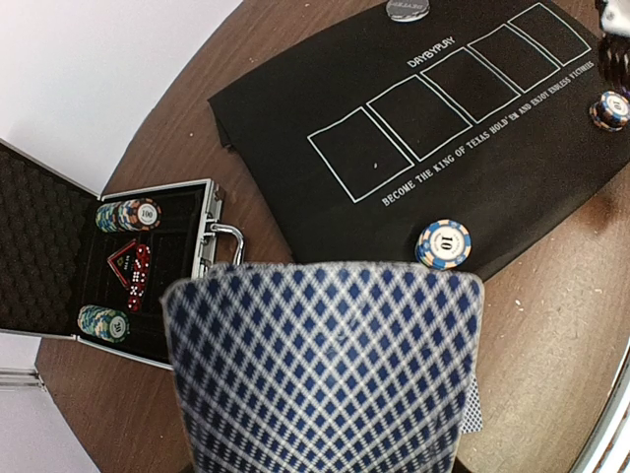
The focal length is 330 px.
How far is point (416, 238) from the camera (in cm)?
28.8
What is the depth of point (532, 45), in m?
0.300
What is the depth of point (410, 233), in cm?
29.1
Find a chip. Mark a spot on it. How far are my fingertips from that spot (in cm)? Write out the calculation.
Where the fingertips would meet: at (327, 415), depth ≈ 9.3 cm
Chip: at (443, 248), depth ≈ 25.4 cm
Ahead = object depth - fingertip depth = 25.4 - 9.3 = 16.1 cm
Right of the fingertips ≈ 9.5 cm
Down from the fingertips ≈ -5.0 cm
Straight-line distance = √(ahead² + right² + down²) = √(16.1² + 9.5² + (-5.0)²) = 19.4 cm
